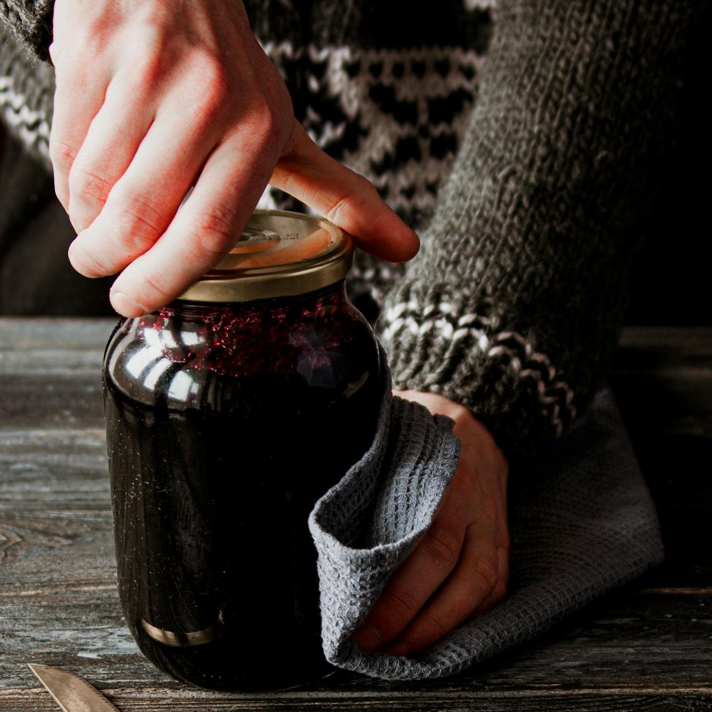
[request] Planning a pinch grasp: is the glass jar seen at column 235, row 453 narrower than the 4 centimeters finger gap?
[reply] No
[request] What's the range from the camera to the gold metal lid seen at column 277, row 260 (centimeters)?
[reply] Around 43.9 centimeters.
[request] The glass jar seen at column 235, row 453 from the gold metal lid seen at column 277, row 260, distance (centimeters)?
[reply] Just about 7.3 centimeters.
